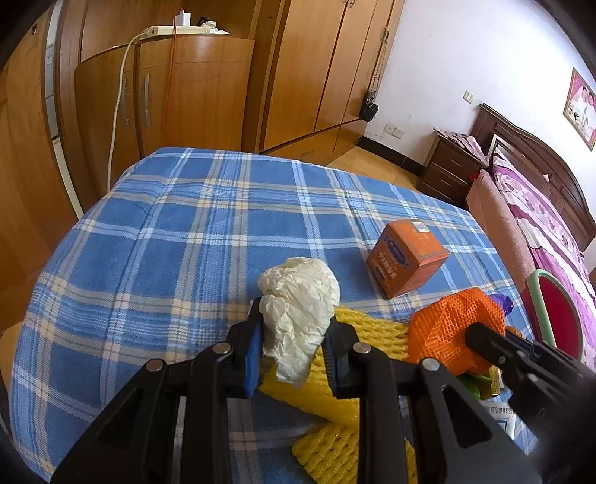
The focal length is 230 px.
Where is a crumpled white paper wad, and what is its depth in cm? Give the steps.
Location: (298, 308)
Opposite edges: (263, 323), (330, 321)
Size in pixels = sqrt((330 - 263)^2 + (323 - 321)^2) = 67 px
Real size: about 2.9 cm
Depth = focal length * real size / size in pixels = 230 * 2.9 / 67 = 10.0 cm
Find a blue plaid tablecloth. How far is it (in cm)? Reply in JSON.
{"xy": [186, 242], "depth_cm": 17.3}
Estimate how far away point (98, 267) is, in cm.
13.1
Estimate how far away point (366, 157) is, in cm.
188.7
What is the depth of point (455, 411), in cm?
4.3
